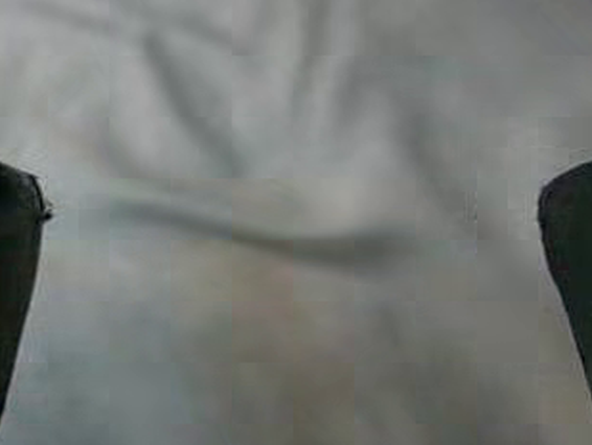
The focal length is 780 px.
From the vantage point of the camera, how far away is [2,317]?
0.088m

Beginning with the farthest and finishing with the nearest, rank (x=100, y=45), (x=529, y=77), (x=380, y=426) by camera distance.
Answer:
(x=100, y=45)
(x=529, y=77)
(x=380, y=426)

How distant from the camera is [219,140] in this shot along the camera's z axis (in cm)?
16.2

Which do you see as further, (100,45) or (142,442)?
(100,45)

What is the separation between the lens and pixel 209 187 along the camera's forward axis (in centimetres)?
15.6

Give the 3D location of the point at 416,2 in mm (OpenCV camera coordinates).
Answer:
(28, -51, 179)

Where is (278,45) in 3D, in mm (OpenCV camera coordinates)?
(-4, -40, 175)

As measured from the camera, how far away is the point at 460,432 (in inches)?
5.50

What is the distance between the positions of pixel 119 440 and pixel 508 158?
0.291ft

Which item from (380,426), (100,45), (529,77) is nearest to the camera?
(380,426)

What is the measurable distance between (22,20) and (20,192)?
0.426 feet

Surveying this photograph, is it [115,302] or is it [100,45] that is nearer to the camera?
[115,302]

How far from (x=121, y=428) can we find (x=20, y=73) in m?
0.095

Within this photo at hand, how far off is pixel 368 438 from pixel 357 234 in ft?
0.116

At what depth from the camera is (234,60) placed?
0.573ft

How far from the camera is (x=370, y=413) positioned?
141mm

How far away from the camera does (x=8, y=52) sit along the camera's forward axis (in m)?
0.198

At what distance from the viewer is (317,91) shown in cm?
16.5

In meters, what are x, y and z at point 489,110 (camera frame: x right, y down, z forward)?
(0.038, -0.022, 0.157)

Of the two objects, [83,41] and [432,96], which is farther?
[83,41]

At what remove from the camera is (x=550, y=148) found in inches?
5.94

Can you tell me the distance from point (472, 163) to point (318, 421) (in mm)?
55

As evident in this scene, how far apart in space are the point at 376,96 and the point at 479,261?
4.1cm
